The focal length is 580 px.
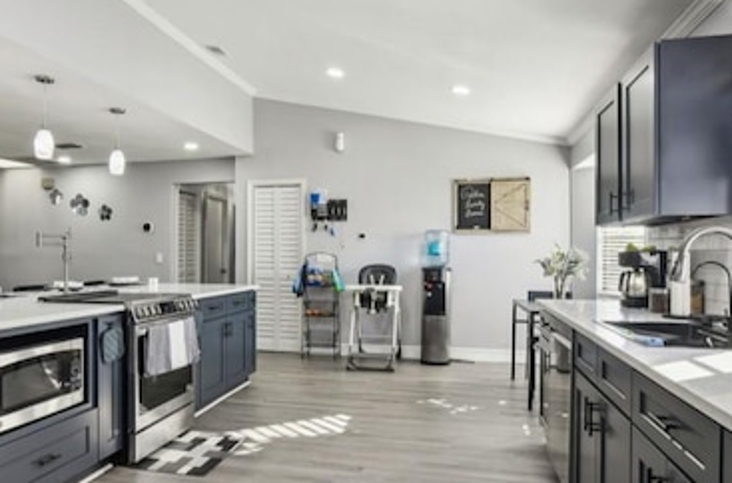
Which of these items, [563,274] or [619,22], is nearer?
[619,22]

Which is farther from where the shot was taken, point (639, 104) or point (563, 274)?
point (563, 274)

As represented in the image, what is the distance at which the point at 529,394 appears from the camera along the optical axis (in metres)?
4.74

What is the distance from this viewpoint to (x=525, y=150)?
6.69m

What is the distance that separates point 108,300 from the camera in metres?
3.22

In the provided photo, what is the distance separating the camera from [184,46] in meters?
5.11

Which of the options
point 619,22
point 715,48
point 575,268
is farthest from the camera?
point 575,268

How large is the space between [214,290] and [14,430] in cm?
224

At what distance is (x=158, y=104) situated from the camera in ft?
15.3

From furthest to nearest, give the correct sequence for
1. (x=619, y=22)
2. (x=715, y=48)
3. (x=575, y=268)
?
(x=575, y=268) > (x=619, y=22) > (x=715, y=48)

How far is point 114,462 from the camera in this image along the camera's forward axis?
3.11m

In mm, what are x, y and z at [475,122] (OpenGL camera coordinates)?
(1125, 1248, -6442)

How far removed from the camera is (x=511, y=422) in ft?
13.9

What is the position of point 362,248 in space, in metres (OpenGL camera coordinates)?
(-0.08, -0.09, -6.81)

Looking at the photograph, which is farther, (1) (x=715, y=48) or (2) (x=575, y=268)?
(2) (x=575, y=268)

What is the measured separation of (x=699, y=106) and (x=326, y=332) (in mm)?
4697

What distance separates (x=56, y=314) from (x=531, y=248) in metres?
5.23

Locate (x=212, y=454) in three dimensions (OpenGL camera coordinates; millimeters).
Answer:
(-926, -1273, -3353)

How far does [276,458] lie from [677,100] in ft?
8.90

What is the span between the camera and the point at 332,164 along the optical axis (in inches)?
271

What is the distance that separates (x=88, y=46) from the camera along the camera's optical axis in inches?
145

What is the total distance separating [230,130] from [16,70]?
9.20ft

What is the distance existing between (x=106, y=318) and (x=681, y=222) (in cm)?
313
